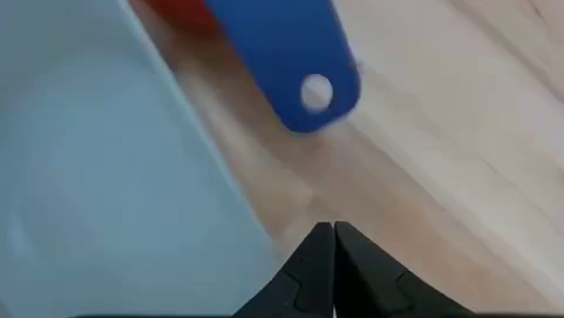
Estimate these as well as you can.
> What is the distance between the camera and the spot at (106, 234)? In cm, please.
Estimated at 18.2 cm.
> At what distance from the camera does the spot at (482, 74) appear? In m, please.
0.186 m, roughly.
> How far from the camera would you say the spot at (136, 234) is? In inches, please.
The depth is 7.2 in.
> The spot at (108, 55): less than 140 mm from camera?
No
